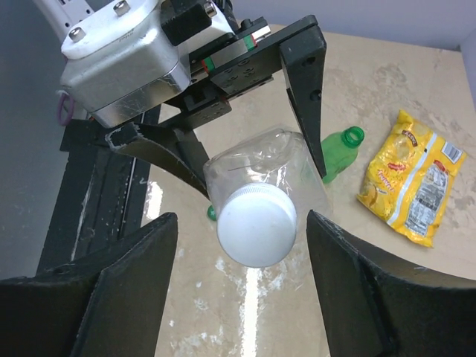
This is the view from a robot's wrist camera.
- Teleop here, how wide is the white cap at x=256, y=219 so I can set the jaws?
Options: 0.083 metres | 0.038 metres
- 0.038 metres
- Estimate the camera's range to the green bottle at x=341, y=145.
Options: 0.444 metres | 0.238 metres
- 0.444 metres
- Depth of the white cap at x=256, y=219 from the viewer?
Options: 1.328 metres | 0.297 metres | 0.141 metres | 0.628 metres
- 0.141 metres
